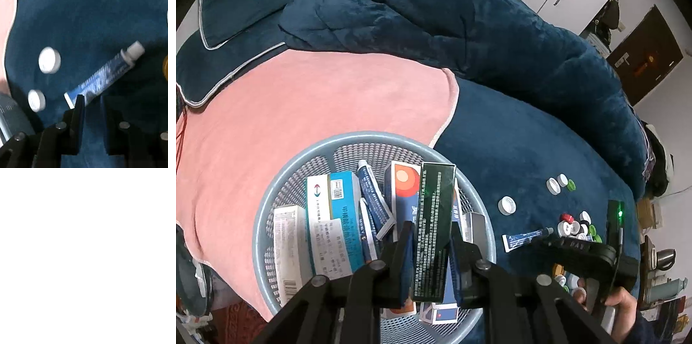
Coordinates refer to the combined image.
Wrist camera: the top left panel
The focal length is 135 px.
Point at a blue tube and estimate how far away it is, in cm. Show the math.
Pixel: (103, 74)
Endpoints: (99, 68), (112, 84)
Size in pixels = sqrt((112 - 99)**2 + (84 - 68)**2) = 21 px
Actual size ~ 2.1 cm
Depth = focal length * actual size / size in pixels = 135 * 2.1 / 21 = 13.5 cm
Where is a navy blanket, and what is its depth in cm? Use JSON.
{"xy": [88, 5], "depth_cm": 15.8}
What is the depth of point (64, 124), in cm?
8.0
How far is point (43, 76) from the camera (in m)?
0.186
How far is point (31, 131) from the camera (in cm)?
18.5
